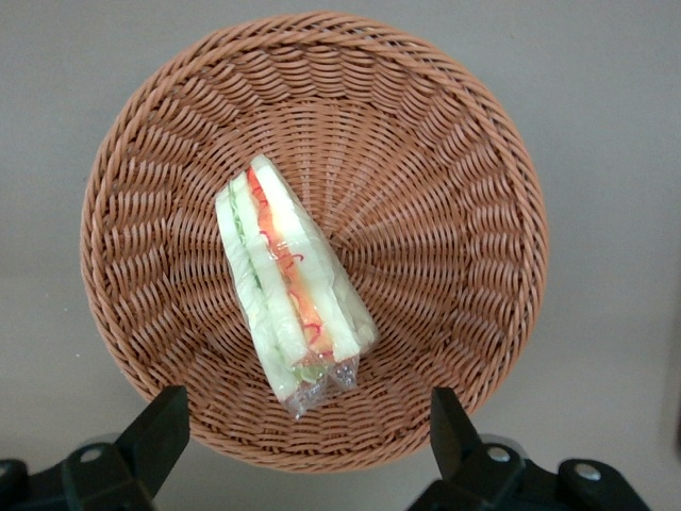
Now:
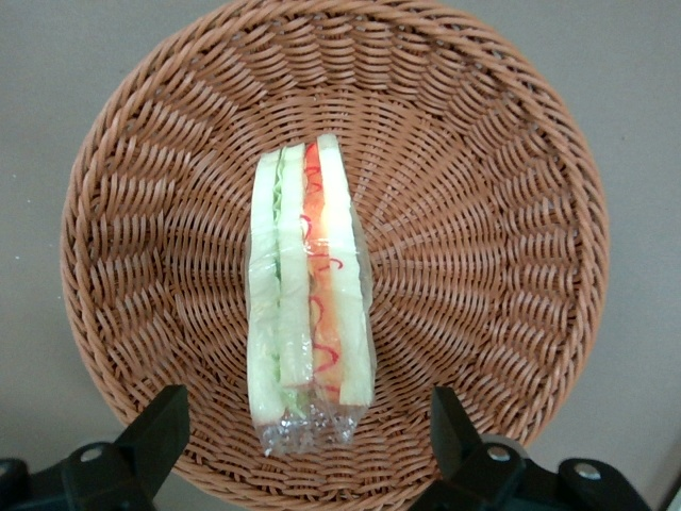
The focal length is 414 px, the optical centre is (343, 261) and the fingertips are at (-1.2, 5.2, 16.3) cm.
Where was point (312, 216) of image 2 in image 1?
[267, 229]
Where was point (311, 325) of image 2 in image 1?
[295, 313]
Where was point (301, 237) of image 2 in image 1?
[266, 249]
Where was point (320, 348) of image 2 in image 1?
[307, 327]
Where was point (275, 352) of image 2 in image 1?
[275, 344]
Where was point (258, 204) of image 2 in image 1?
[226, 236]
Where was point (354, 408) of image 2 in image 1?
[348, 361]
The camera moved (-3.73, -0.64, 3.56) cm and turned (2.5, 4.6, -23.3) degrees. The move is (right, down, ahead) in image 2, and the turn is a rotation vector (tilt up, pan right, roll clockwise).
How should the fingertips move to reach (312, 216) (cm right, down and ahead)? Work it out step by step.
Match in image 1: (267, 229)
Lens distortion: small
Without the rotation = (267, 229) rotated by (-2.5, -4.6, 23.3) degrees = (249, 212)
Disparity in x = 249 - 312 = -63 px
Pixels from centre = 249 - 343 = -94 px
Depth = (focal length * move right - pixels from centre * move ahead) / disparity = (414 * (-3.73) - (-94) * 3.56) / (-63) = (-1544.22 - (-334.64)) / (-63) = -1209.58 / (-63) = 19.2 cm
Right of the camera = (x - centre x) * depth / focal length = (312 - 343) * 19.2 / 414 = -1.4 cm
Down from the camera = (y - centre y) * depth / focal length = (216 - 261) * 19.2 / 414 = -2.1 cm
From the fingertips = (right, down, depth) - fingertips = (-1.4, -2.1, 19.2) - (-1.2, 5.2, 16.3) = (-0.2, -7.3, 2.9) cm
Is that point where the fingertips would close? no
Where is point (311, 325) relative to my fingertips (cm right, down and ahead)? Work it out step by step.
Match in image 1: (295, 313)
Lens distortion: small
Without the rotation = (295, 313) rotated by (-2.5, -4.6, 23.3) degrees = (241, 301)
Disparity in x = 241 - 311 = -70 px
Pixels from centre = 241 - 343 = -102 px
Depth = (focal length * move right - pixels from centre * move ahead) / disparity = (414 * (-3.73) - (-102) * 3.56) / (-70) = (-1544.22 - (-363.12)) / (-70) = -1181.1 / (-70) = 16.9 cm
Right of the camera = (x - centre x) * depth / focal length = (311 - 343) * 16.9 / 414 = -1.3 cm
Down from the camera = (y - centre y) * depth / focal length = (325 - 261) * 16.9 / 414 = 2.6 cm
From the fingertips = (right, down, depth) - fingertips = (-1.3, 2.6, 16.9) - (-1.2, 5.2, 16.3) = (-0.1, -2.6, 0.6) cm
Is that point where the fingertips would close? no
